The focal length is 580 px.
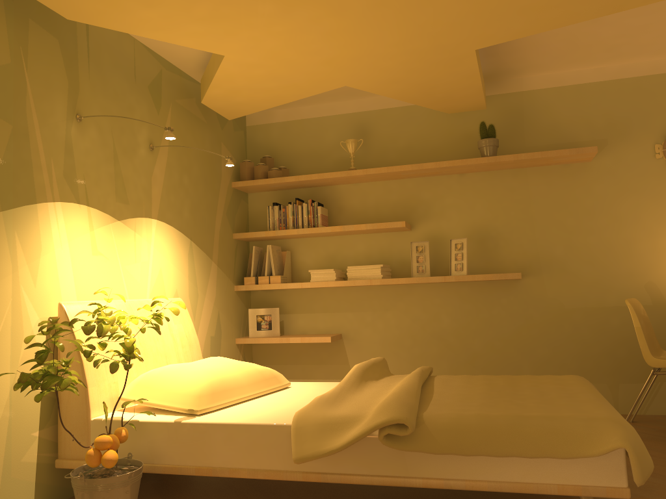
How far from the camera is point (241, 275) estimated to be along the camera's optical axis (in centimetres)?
453

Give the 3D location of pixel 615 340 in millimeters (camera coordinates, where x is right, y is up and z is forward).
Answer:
(1919, -621, 3917)

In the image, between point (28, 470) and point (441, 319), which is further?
point (441, 319)

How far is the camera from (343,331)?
4447mm

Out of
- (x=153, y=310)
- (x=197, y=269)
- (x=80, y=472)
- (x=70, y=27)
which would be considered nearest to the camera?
(x=80, y=472)

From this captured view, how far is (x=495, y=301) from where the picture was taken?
13.6ft

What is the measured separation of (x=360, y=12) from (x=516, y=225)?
2.14 metres

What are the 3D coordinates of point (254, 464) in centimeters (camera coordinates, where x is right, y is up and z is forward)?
(-31, -85, 226)

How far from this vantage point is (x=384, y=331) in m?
4.36

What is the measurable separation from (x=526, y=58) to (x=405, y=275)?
1725 millimetres

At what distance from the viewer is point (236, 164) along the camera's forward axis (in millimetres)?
4559

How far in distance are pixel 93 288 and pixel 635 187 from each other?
137 inches

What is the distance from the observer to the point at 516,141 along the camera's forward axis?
165 inches

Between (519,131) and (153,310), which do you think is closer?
(153,310)

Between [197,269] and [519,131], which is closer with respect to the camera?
[197,269]

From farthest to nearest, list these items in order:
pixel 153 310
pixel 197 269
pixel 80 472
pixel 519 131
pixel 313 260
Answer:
pixel 313 260
pixel 519 131
pixel 197 269
pixel 153 310
pixel 80 472

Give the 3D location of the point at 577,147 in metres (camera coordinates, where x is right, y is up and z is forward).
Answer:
(1.73, 0.72, 4.06)

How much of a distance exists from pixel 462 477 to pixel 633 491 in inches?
36.4

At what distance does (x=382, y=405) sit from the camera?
2.12 metres

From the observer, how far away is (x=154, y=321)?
3.15 metres

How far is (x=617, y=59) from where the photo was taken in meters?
3.93

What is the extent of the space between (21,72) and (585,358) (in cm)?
373

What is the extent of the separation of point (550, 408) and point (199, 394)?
56.6 inches
